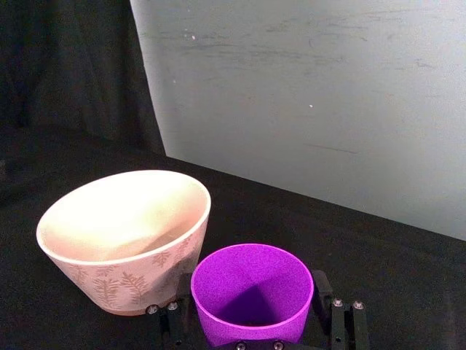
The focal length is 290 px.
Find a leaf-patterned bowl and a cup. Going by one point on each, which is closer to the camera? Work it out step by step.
Leaf-patterned bowl: pixel (123, 281), depth ≈ 18.8 cm
Cup: pixel (250, 291), depth ≈ 16.4 cm
Comparison: 16.4 < 18.8
Answer: cup
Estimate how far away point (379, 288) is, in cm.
25.5
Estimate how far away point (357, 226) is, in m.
0.324
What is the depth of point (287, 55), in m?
0.613
